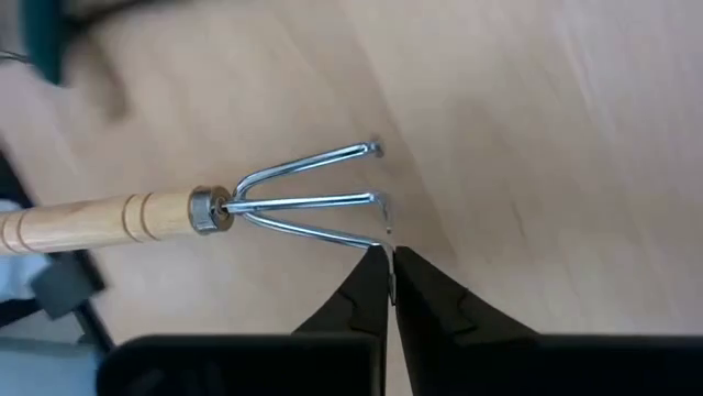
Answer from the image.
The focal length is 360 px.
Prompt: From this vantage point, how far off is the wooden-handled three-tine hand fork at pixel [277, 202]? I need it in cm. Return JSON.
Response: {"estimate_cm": 11.6}

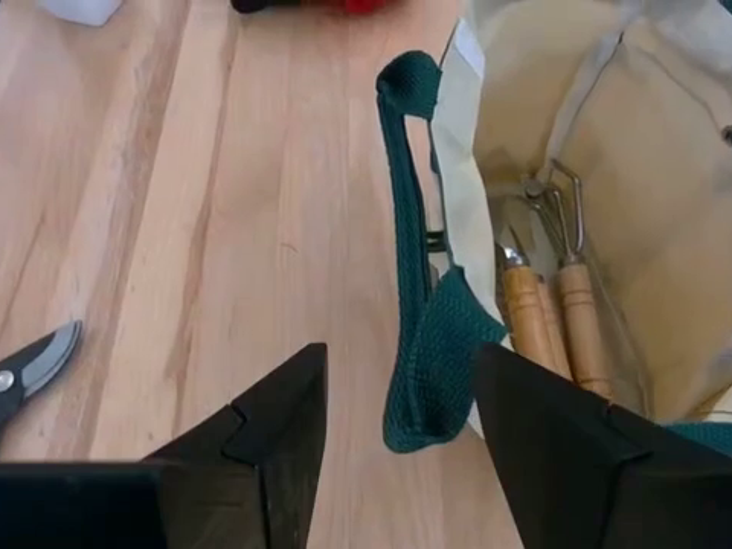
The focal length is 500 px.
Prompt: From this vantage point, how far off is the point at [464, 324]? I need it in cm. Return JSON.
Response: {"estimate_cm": 14.0}

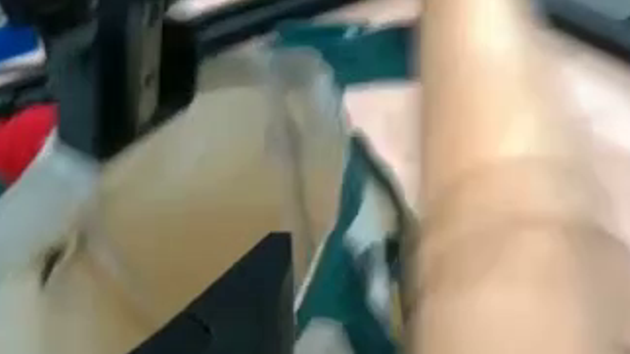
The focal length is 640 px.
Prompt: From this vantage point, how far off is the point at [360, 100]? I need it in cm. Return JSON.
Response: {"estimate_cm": 47.2}

